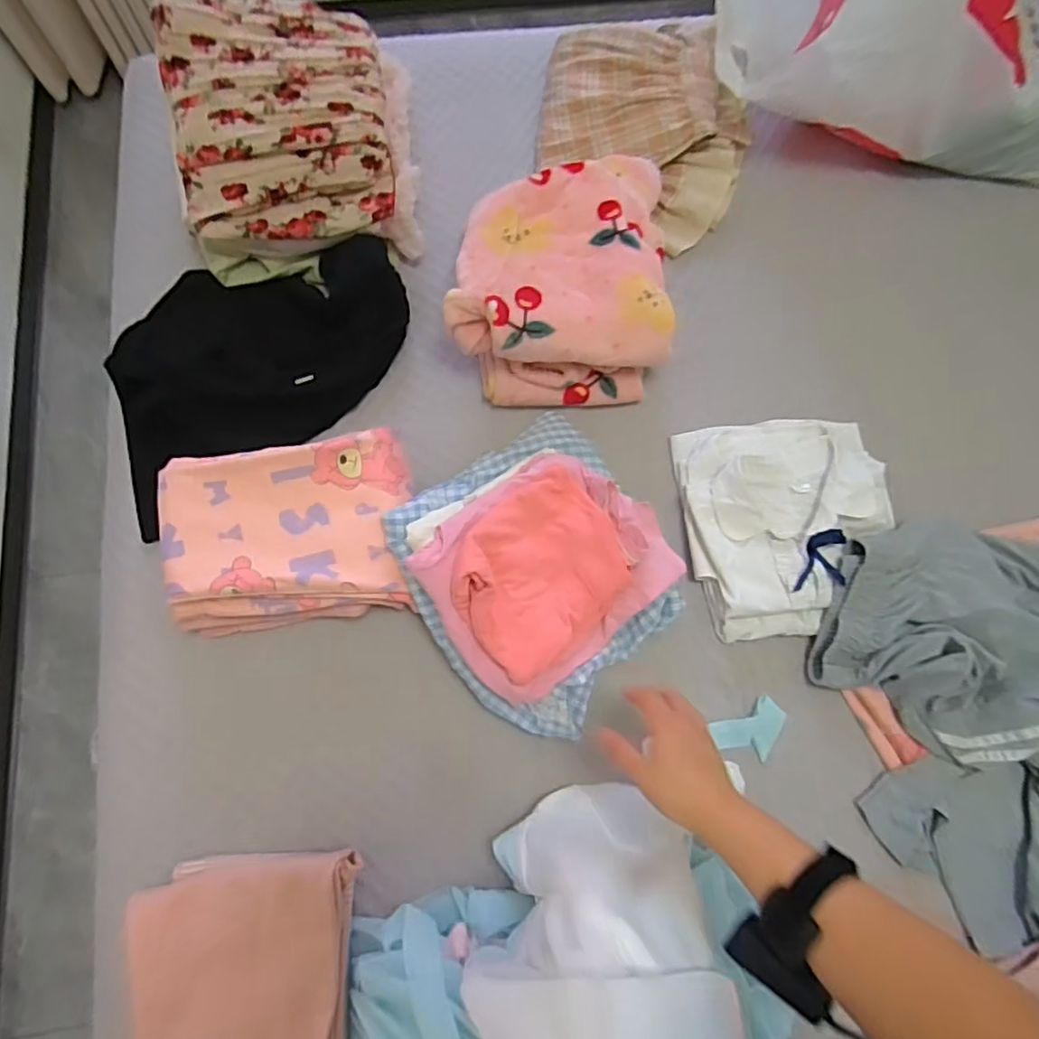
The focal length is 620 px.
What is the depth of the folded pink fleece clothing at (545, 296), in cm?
77.2
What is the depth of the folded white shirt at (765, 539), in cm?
73.7
